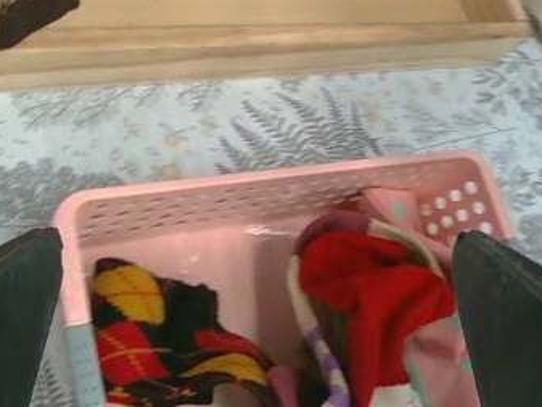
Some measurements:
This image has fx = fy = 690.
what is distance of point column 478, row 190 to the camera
47.5 centimetres

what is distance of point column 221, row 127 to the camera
49.1 centimetres

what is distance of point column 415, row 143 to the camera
56.8 centimetres

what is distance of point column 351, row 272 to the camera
42.6 centimetres

